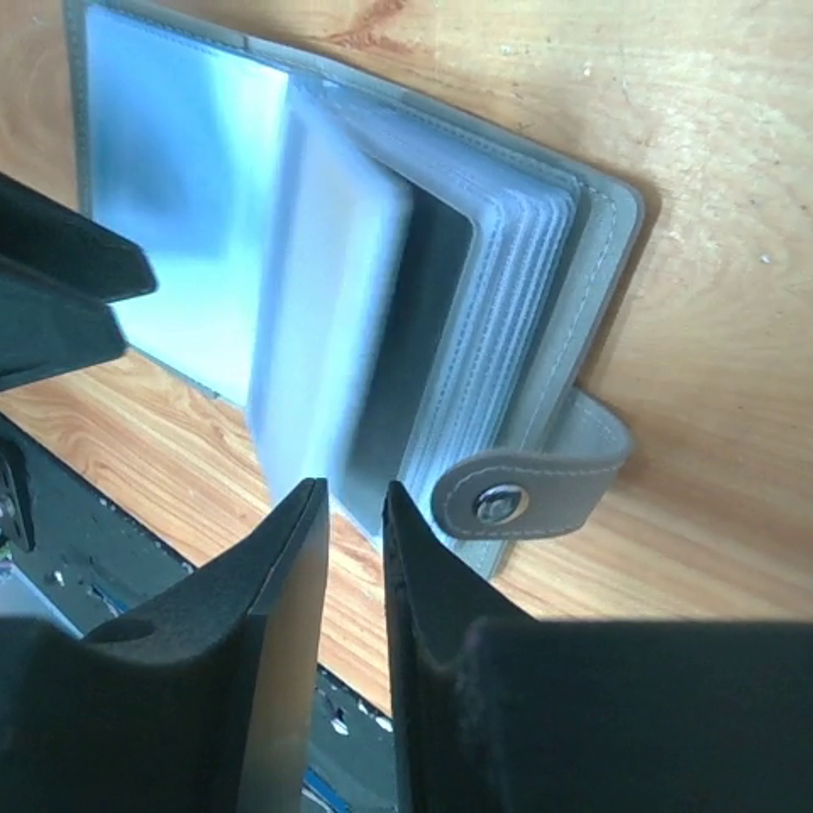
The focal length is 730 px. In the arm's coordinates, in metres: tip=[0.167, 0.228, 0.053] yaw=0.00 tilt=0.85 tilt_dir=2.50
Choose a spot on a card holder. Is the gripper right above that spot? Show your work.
Card holder: pixel (429, 254)
Where the gripper would land: (392, 476)
Error right in the picture ≈ 0.005 m
Error up in the picture ≈ 0.047 m
Picture right, in the arm's axes = (cos(yaw), sin(yaw)) = (cos(0.00), sin(0.00)) = (1.000, 0.000)
Picture up, in the arm's axes = (-sin(yaw), cos(yaw)) = (0.000, 1.000)
Move = error right × picture right + error up × picture up = 0.005 × (1.000, 0.000) + 0.047 × (0.000, 1.000) = (0.005, 0.047) m
Goal = tip + move = (0.167, 0.228) + (0.005, 0.047) = (0.172, 0.275) m
Distance to move = √(0.005² + 0.047²) = 0.047 m
Lined up (within 0.02 m)? 0.047 ≥ 0.02, so no
